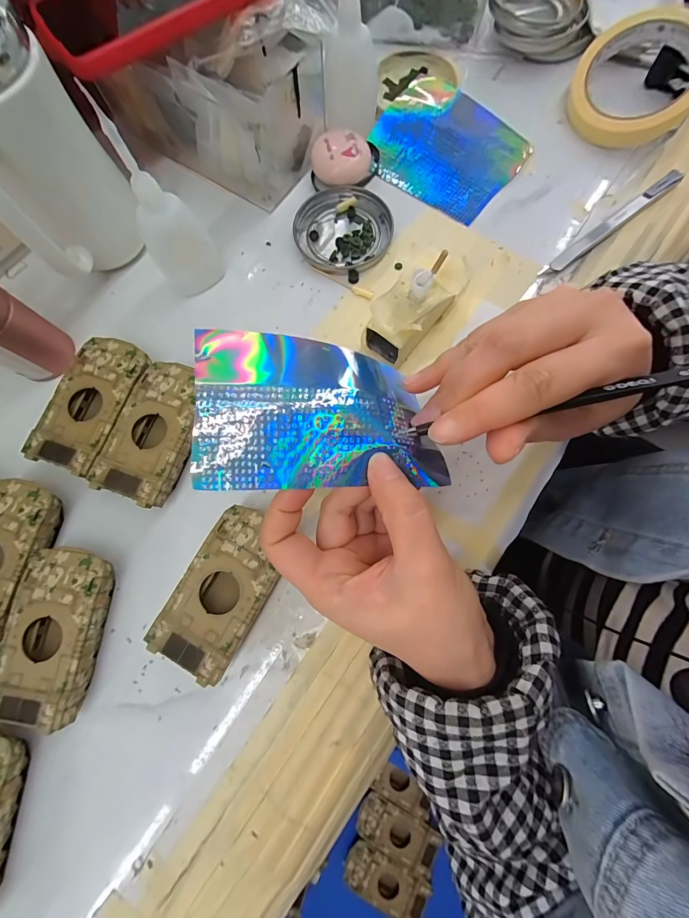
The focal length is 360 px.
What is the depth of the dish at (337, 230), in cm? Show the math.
Endpoints: (292, 230), (393, 230)
Physical size ≈ 8.4 cm
Size in the image = 393 − 292 = 101 px
Distance from the camera = focal length × physical size / size in the image = 360 × 8.4 / 101 = 29.9 cm
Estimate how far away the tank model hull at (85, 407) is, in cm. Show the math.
Endpoints: (121, 340), (51, 463)
Physical size ≈ 10.2 cm
Size in the image = √((121 − 51)² + (463 − 340)²) = 142 px
Distance from the camera = focal length × physical size / size in the image = 360 × 10.2 / 142 = 25.9 cm
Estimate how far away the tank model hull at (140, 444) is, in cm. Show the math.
Endpoints: (191, 368), (123, 496)
Physical size ≈ 10.2 cm
Size in the image = √((191 − 123)² + (496 − 368)²) = 145 px
Distance from the camera = focal length × physical size / size in the image = 360 × 10.2 / 145 = 25.3 cm
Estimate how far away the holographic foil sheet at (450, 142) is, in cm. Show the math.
Endpoints: (386, 107), (501, 189)
Physical size ≈ 12.3 cm
Size in the image = √((501 − 386)² + (189 − 107)²) = 141 px
Distance from the camera = focal length × physical size / size in the image = 360 × 12.3 / 141 = 31.4 cm
